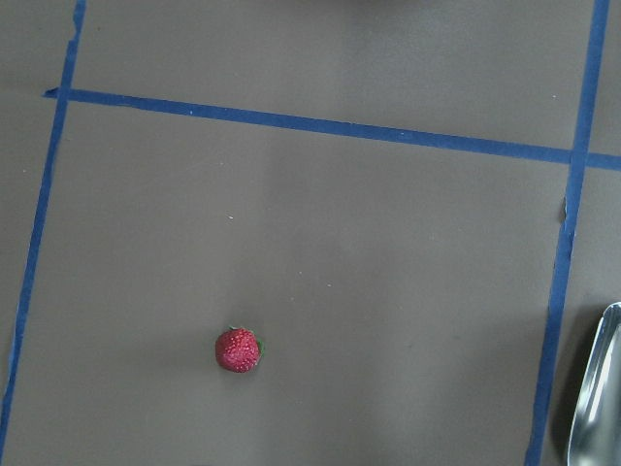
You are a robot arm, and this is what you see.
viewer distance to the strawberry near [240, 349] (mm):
312
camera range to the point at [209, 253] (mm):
345
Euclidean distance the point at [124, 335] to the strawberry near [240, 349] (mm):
104
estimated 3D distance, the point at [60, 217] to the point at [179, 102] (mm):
134
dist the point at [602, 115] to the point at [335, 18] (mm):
202
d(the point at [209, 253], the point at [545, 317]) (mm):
247
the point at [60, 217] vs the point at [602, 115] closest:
point at [602, 115]
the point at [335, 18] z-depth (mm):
339
